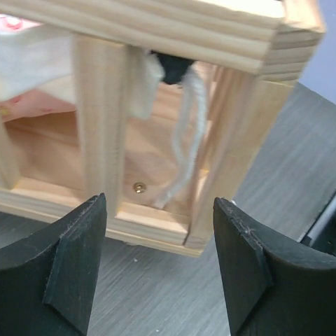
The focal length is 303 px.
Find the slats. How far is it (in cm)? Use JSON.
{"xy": [99, 119], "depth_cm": 16.5}
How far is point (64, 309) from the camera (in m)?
0.09
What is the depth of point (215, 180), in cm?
18.7
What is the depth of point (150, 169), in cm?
30.9
